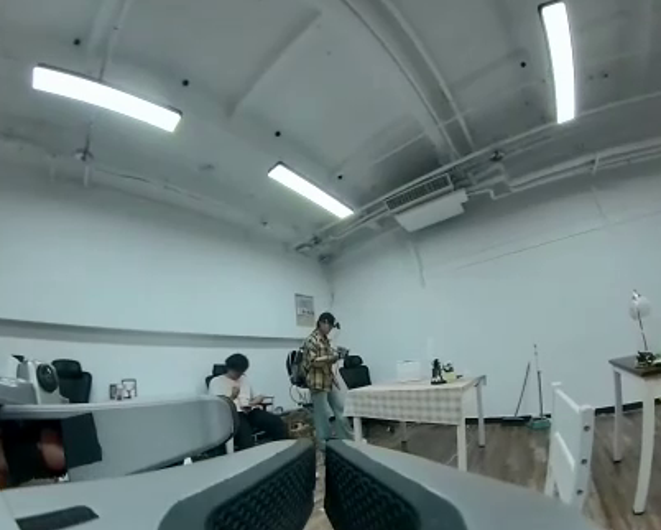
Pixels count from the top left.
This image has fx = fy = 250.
depth diff point (517,208) - point (224,125) ... 0.7 m
real distance point (515,339) to point (203,371) ... 3.9 m
point (548,349) camera depth ... 2.3 m
camera-to-point (515,339) distance ... 2.6 m
closest to lens, point (485,114) or point (240,371) ... point (240,371)
distance from camera to point (203,371) ... 2.5 m
